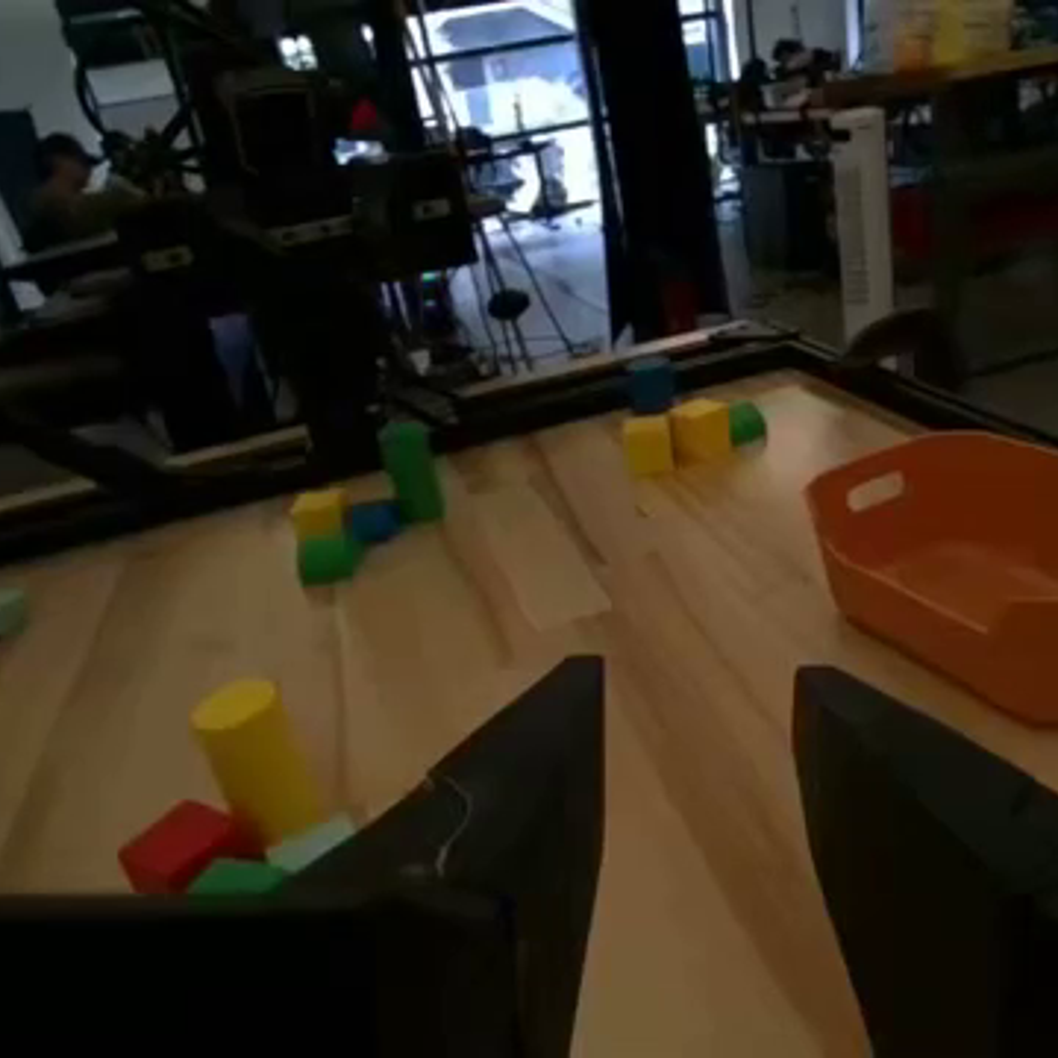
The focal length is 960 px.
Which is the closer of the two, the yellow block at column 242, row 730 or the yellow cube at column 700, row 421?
The yellow block
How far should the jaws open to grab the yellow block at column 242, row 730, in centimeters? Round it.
3 cm
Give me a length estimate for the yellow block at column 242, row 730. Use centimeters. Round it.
6 cm
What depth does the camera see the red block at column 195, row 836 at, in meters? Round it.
0.32 m
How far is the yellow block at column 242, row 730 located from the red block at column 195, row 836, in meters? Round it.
0.04 m
